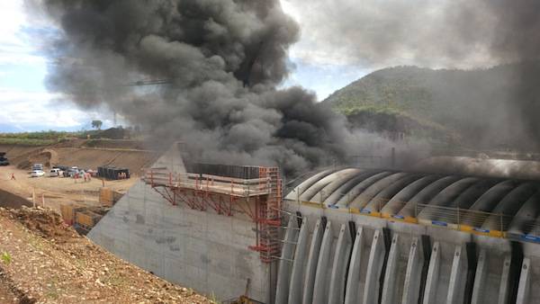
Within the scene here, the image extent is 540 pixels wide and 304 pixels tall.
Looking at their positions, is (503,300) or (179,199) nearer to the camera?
(503,300)

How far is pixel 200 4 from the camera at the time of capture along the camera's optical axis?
2541 centimetres

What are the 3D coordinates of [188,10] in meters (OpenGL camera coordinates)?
(-4.75, 8.27, -25.78)

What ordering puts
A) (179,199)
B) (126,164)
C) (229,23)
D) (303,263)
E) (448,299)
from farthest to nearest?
(126,164) > (229,23) > (179,199) > (303,263) > (448,299)

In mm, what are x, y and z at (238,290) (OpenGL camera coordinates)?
(-1339, -5829, -18531)

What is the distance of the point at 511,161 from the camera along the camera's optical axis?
19.2 m

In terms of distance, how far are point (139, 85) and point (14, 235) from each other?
1562cm

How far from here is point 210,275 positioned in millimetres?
19812

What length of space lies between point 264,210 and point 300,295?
139 inches

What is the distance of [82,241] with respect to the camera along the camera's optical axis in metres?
11.6

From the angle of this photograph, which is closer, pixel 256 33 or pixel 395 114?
pixel 256 33

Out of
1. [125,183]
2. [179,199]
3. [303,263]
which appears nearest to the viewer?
[303,263]

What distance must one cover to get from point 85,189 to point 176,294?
46.7m

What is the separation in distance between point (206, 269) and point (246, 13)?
15592 mm

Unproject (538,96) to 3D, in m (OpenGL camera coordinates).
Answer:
(8.70, 1.79, -14.31)

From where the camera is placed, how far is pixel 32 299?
7.37 m

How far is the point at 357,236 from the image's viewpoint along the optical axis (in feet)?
48.5

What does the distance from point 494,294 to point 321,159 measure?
12.1 m

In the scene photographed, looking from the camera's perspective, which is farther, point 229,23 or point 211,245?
point 229,23

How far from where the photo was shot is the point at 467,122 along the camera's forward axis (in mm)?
52656

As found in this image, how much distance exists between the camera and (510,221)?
39.6 ft

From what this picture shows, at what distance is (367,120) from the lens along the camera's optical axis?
60.8m

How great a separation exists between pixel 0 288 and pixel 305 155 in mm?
16424
